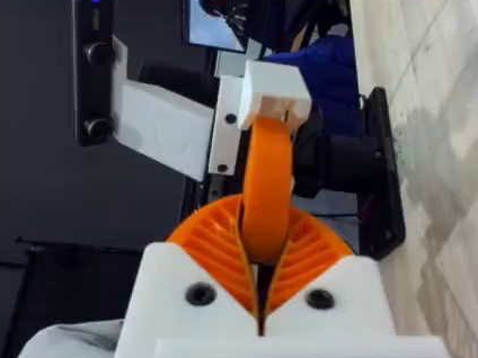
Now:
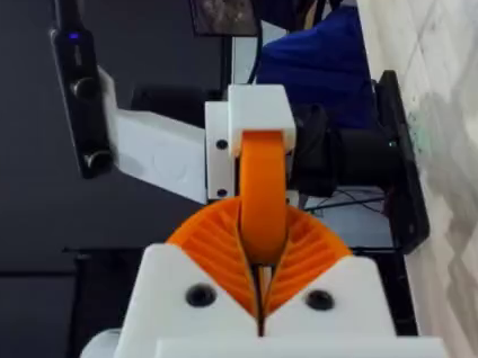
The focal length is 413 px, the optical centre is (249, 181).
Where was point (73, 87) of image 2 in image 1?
[87, 50]
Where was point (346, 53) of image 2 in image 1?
[329, 78]
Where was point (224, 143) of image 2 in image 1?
[233, 117]
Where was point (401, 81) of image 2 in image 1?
[390, 98]
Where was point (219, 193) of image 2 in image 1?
[219, 168]
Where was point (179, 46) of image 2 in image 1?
[165, 51]
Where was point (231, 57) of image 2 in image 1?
[215, 70]
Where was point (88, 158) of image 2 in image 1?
[88, 124]
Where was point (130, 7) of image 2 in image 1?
[120, 5]
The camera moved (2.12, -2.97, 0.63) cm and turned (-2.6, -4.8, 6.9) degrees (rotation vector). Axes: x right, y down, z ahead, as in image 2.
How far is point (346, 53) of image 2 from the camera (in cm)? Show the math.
Same point in image 1: (329, 78)
Lens distortion: small
Without the rotation = (329, 78) rotated by (2.6, 4.8, -6.9) degrees = (352, 44)
Disparity in y = 44 - 53 = -9 px, too small to triangulate
Depth by eye ≈ 143.3 cm
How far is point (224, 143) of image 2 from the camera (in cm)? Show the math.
Same point in image 1: (233, 117)
Lens distortion: small
Without the rotation = (233, 117) rotated by (2.6, 4.8, -6.9) degrees = (259, 98)
Disparity in y = 98 - 143 = -45 px
Pixels from centre = 98 - 181 = -83 px
Depth = (focal length × move down - pixels from centre × move ahead) / disparity = (413 × (-2.97) - (-83) × 0.63) / (-45) = (-1226.61 - (-52.29)) / (-45) = -1174.32 / (-45) = 26.1 cm
